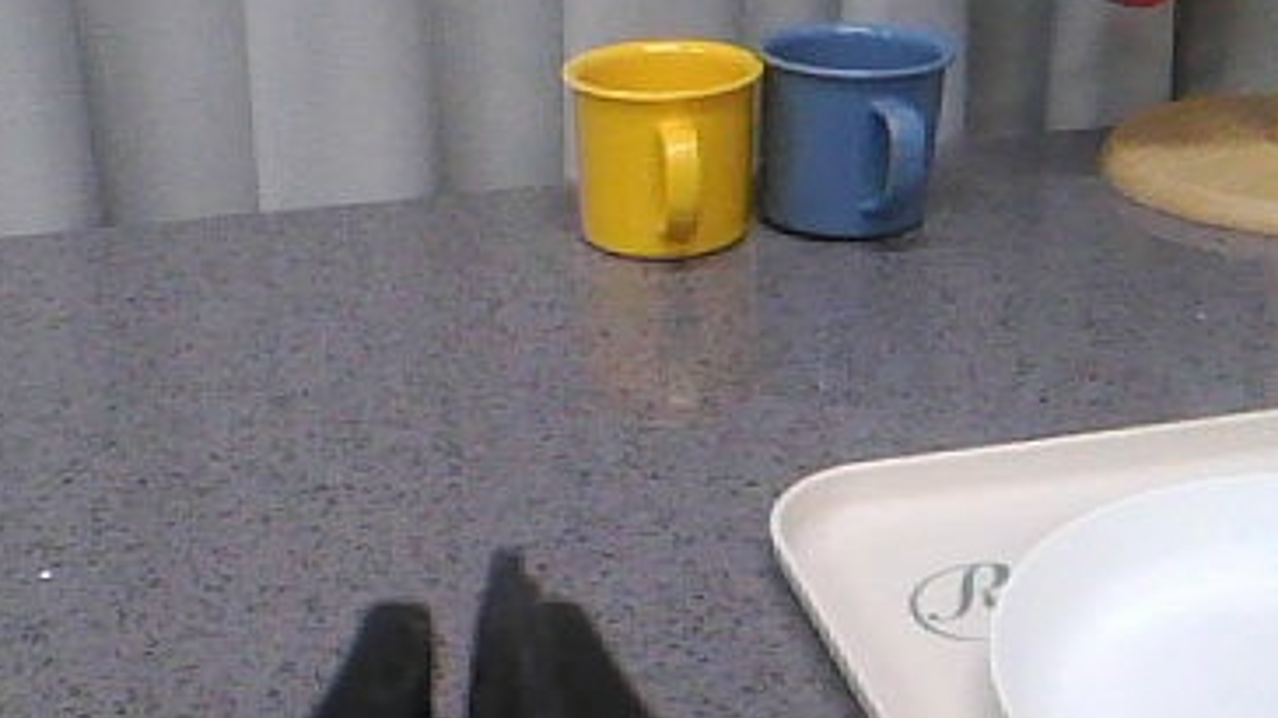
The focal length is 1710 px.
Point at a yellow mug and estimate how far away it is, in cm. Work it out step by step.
Location: (663, 110)
Edges: (579, 148), (751, 148)
Size in pixels = 751 - 579 = 172 px
Actual size ~ 6.5 cm
Distance = focal length * actual size / size in pixels = 1710 * 6.5 / 172 = 64.6 cm
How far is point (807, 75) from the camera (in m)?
0.645
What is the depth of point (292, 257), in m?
0.688
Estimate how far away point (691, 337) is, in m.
0.595
